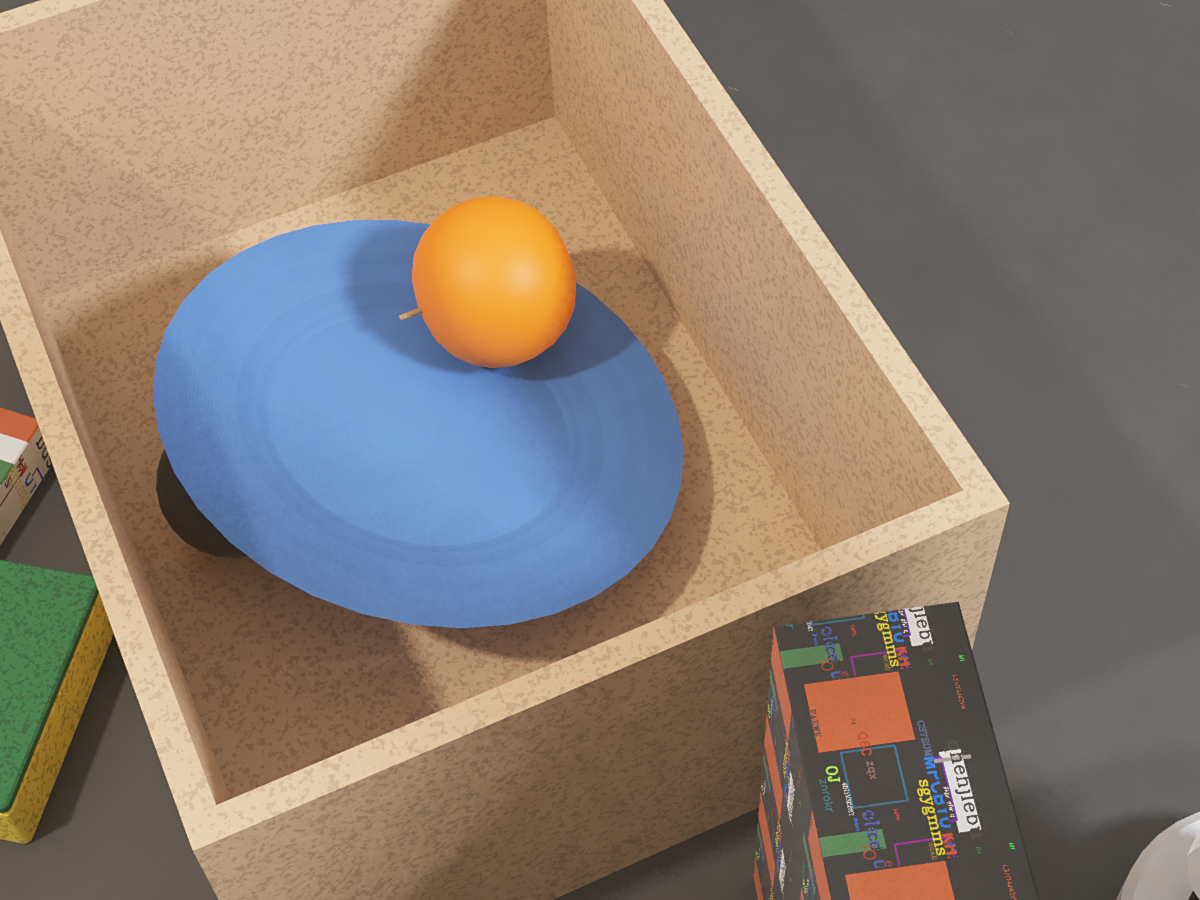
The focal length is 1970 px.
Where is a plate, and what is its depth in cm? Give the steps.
Location: (410, 437)
Endpoints: (166, 328), (664, 526)
Apparent size = sqrt((664 - 166)^2 + (526 - 328)^2) = 536 px
Physical size ≈ 23.1 cm
Depth = focal length * physical size / apparent size = 1970 * 23.1 / 536 = 84.9 cm
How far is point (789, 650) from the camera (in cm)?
61.6
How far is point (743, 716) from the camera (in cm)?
73.3
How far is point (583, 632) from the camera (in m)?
0.856
